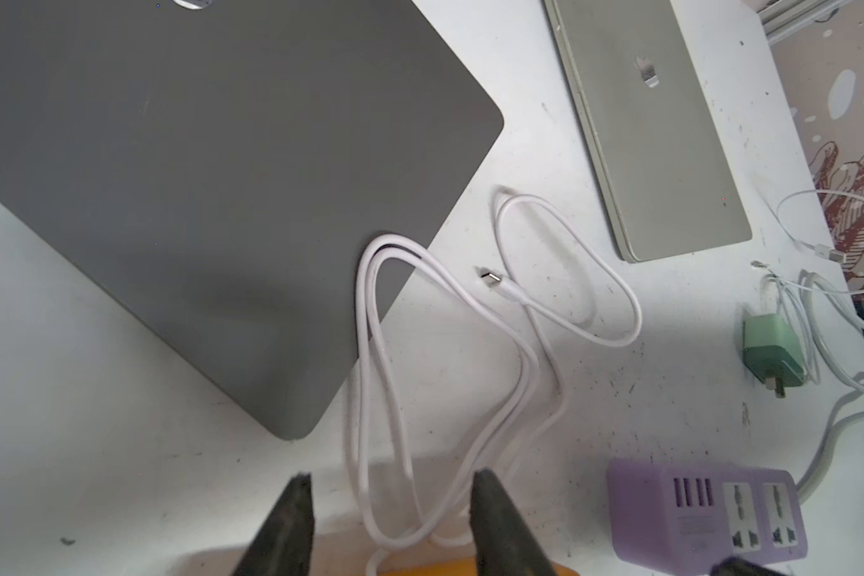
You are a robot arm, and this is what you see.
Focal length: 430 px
Query: Hey, is the purple power strip at (692, 515) within 7 inches of your fingertips right now? Answer yes or no.
Result: No
